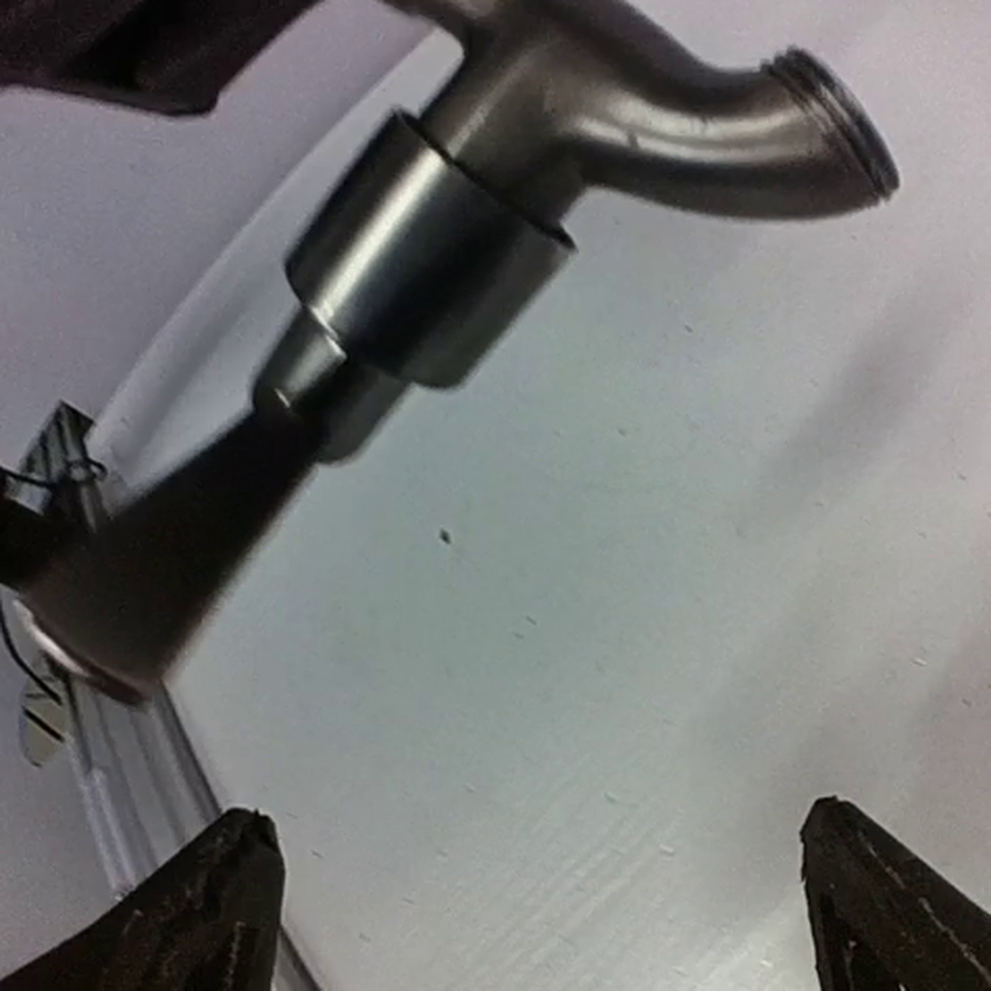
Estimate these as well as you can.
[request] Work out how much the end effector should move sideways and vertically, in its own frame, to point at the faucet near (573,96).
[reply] Shift 2 mm right and 95 mm up.
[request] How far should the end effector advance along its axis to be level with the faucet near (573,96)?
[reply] I'd say 20 mm.
